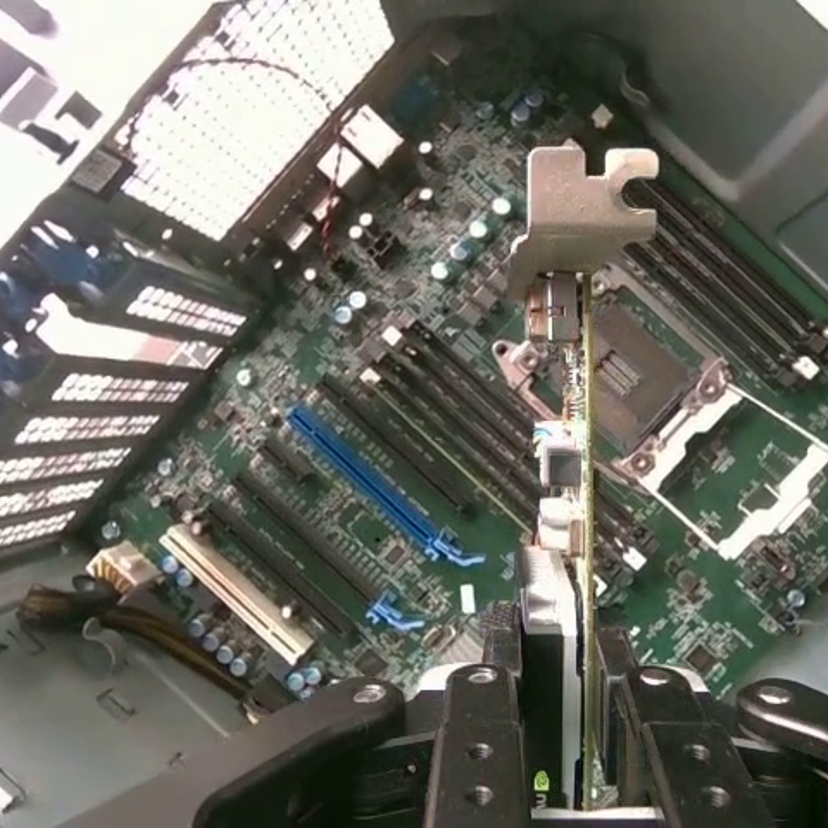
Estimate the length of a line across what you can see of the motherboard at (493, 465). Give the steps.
Real size ≈ 30.5 cm
Endpoints: (289, 687), (728, 212)
Apparent size = √((728 - 289)² + (687 - 212)²) = 647 px
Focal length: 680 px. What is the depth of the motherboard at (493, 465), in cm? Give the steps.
Distance = focal length × real size / apparent size = 680 × 30.5 / 647 = 32.1 cm
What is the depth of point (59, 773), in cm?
23.1
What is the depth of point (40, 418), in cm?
23.5
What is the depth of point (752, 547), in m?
0.314
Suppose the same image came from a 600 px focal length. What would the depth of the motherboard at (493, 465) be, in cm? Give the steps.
Distance = focal length × real size / apparent size = 600 × 30.5 / 647 = 28.3 cm
